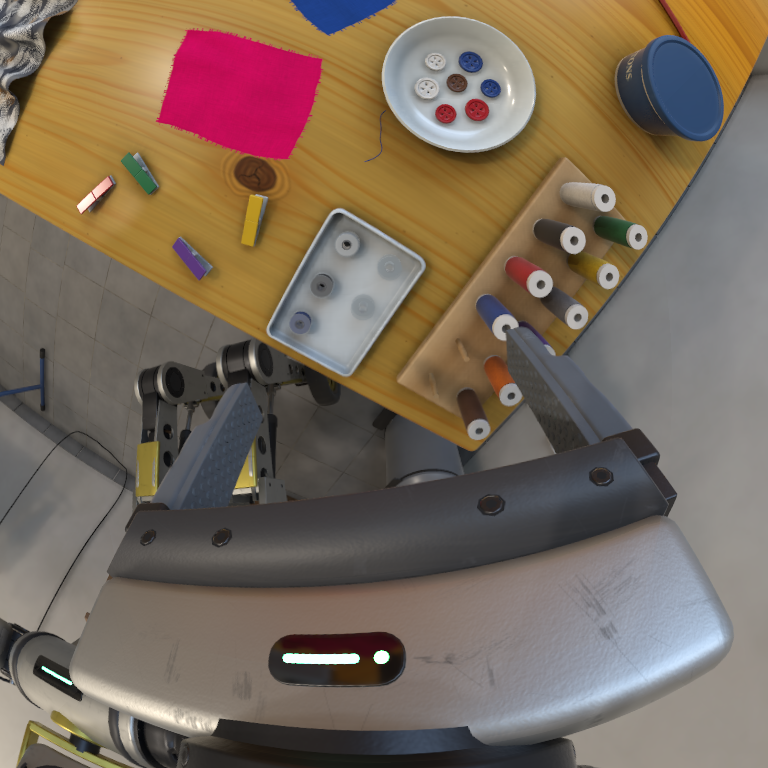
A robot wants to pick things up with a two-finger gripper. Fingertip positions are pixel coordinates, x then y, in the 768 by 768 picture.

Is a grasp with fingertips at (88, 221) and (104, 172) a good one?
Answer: No

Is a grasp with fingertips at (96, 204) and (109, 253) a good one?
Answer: No

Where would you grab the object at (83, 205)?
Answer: [[91, 181], [105, 207]]

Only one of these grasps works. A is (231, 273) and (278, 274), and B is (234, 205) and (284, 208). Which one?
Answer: B

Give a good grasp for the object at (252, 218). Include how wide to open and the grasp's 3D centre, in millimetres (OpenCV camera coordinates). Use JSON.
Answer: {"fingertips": [[235, 215], [272, 227]], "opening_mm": 35, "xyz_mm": [-109, -137, 275]}

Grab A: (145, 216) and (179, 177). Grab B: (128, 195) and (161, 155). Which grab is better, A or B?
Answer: B

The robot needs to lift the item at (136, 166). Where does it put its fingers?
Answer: [[130, 185], [155, 161]]

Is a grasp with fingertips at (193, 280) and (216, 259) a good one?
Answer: Yes

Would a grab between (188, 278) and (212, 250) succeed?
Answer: Yes

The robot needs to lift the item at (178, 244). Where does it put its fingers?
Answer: [[181, 270], [202, 243]]

